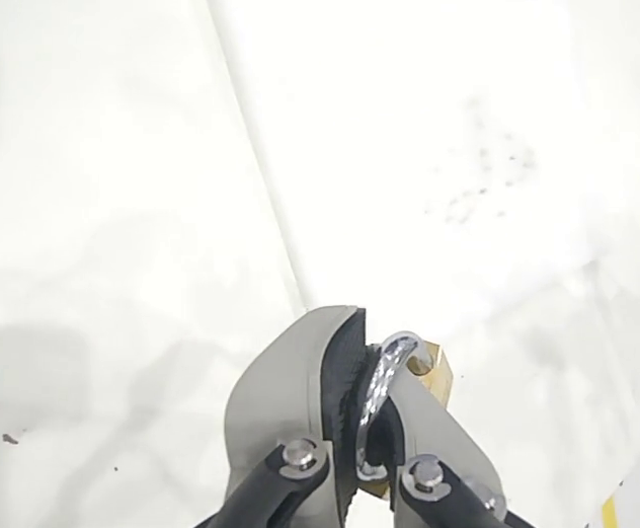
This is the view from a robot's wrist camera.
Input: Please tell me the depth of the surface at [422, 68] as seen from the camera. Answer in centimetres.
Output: From the viewpoint of this photo, the surface at [422, 68] is 28.7 cm away.
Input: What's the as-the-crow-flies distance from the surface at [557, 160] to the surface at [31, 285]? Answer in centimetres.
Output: Between the surface at [557, 160] and the surface at [31, 285], the distance is 34.4 cm.
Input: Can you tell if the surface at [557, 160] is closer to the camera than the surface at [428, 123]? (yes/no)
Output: No
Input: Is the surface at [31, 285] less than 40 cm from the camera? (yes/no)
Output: Yes
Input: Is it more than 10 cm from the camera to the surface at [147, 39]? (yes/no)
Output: Yes
